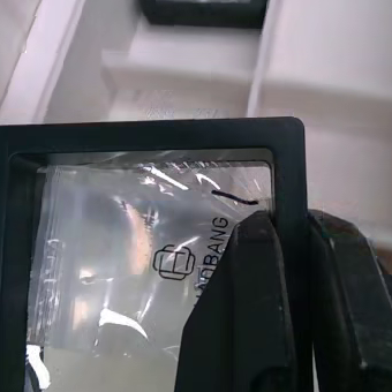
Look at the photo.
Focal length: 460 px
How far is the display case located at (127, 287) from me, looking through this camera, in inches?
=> 4.1 in
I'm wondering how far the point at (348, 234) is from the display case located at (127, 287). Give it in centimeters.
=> 5.0 cm
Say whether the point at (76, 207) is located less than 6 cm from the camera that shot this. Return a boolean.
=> false
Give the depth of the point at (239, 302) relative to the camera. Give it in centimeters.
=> 6.5 cm
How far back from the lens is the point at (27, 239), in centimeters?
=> 10.7 cm
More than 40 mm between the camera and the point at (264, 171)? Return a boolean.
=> true
